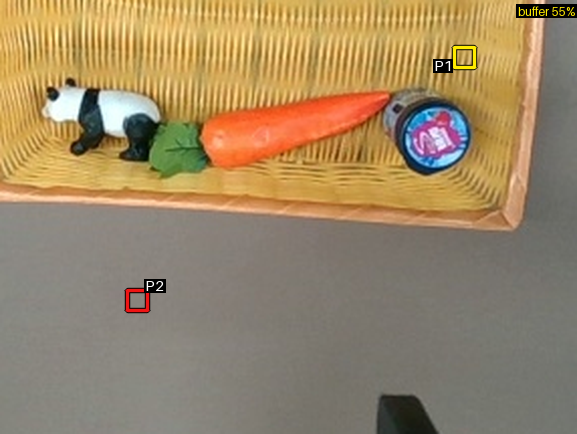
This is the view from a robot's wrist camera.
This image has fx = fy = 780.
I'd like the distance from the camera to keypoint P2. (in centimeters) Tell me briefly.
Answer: Maybe 65 cm.
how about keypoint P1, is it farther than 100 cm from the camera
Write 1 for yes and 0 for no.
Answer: 0
